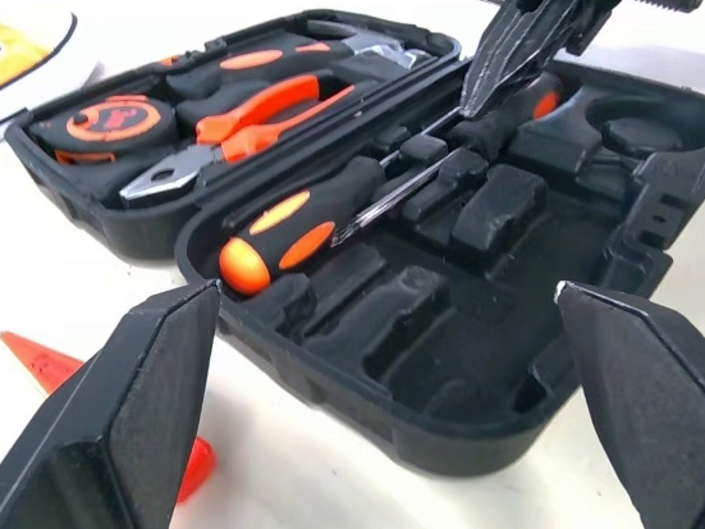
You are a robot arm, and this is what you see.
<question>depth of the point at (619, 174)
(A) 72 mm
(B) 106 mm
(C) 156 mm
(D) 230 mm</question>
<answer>D</answer>
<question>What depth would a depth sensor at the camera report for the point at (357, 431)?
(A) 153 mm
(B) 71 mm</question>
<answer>A</answer>
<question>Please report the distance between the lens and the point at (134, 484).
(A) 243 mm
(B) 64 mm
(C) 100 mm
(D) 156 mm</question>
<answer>B</answer>
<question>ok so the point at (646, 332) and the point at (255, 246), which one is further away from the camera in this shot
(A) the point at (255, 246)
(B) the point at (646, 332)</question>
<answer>A</answer>
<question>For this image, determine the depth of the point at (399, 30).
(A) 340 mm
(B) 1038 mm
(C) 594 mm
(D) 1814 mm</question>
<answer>A</answer>
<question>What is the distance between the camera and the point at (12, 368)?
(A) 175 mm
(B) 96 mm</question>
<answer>A</answer>
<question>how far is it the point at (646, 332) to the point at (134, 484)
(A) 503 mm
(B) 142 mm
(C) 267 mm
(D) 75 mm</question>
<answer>D</answer>
